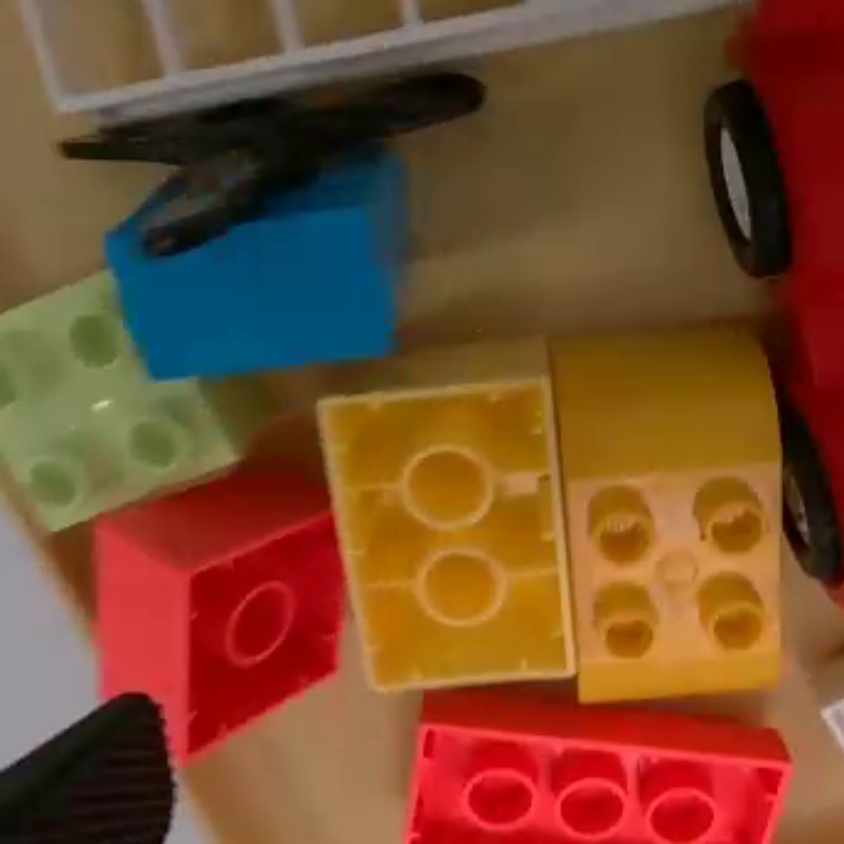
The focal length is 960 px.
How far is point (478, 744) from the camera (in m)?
0.168
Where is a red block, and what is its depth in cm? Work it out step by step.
Pixel: (599, 803)
Edge pixels: (414, 771), (780, 812)
Apparent size = √((780 − 414)² + (812 − 771)²) = 368 px
Physical size ≈ 6.5 cm
Depth = focal length × physical size / apparent size = 960 × 6.5 / 368 = 17.0 cm
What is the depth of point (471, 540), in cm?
14.1
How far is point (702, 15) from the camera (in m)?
0.141
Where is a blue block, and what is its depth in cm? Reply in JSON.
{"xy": [262, 286], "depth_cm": 11.9}
